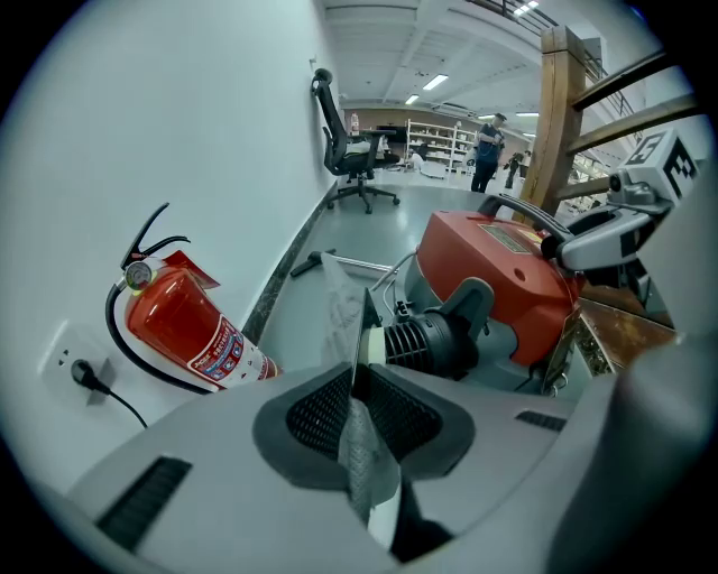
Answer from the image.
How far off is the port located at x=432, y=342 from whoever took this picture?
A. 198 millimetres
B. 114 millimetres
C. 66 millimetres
B
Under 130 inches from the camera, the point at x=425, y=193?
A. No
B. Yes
B
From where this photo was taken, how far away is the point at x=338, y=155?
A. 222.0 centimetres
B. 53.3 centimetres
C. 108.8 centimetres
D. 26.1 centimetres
C
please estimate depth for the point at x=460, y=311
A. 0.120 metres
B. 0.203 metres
A
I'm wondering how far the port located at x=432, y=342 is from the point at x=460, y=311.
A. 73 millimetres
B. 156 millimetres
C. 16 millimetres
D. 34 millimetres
D
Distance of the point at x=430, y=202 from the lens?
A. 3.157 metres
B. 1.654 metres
B
